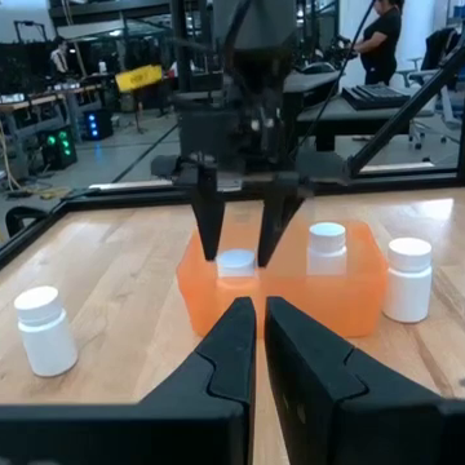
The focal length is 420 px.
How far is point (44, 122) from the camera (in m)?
4.178
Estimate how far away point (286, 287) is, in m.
0.350
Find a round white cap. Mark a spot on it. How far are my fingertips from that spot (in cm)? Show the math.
Where the fingertips would meet: pixel (255, 309), depth ≈ 11.0 cm
Round white cap: pixel (410, 251), depth ≈ 36.7 cm
Ahead = object depth - fingertip depth = 36.7 - 11.0 = 25.7 cm
Right of the fingertips ≈ 16.0 cm
Down from the fingertips ≈ -0.6 cm
Straight-line distance = √(ahead² + right² + down²) = √(25.7² + 16.0² + (-0.6)²) = 30.3 cm
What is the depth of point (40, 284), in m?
0.524
